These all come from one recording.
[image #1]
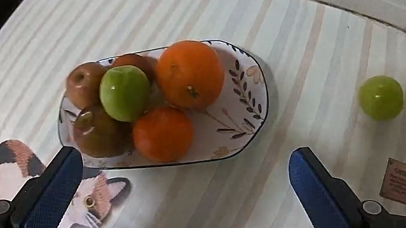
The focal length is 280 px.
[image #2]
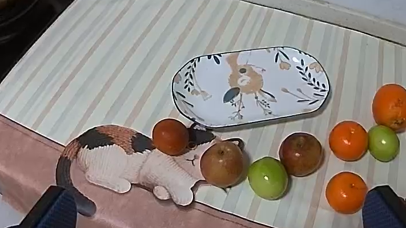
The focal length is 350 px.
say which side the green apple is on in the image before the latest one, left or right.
left
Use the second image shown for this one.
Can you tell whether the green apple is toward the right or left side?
right
